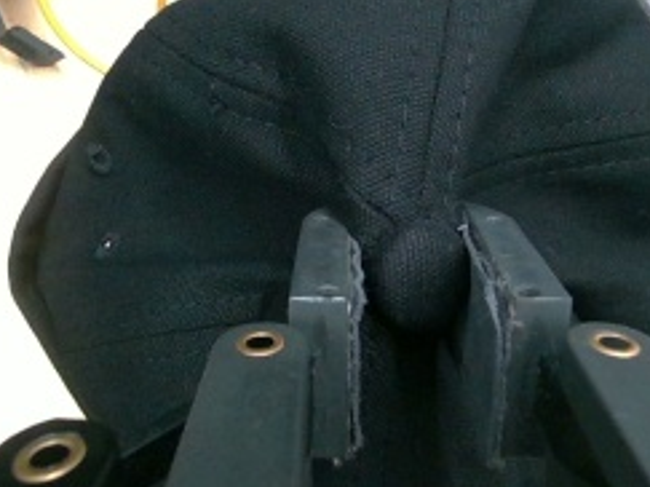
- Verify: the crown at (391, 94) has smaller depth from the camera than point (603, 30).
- Yes
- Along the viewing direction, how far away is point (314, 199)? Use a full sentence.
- Point (314, 199) appears at a camera distance of 97 millimeters.
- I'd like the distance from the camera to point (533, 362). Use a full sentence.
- The camera depth at point (533, 362) is 72 millimeters.
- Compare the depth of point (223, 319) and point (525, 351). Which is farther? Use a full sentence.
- Given point (223, 319) and point (525, 351), the farther one from the lens is point (223, 319).
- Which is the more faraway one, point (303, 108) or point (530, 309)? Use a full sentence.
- Checking point (303, 108) against point (530, 309), the farther from the camera turns out to be point (303, 108).
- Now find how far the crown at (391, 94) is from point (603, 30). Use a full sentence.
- The distance separating point (603, 30) and the crown at (391, 94) is roughly 56 millimeters.
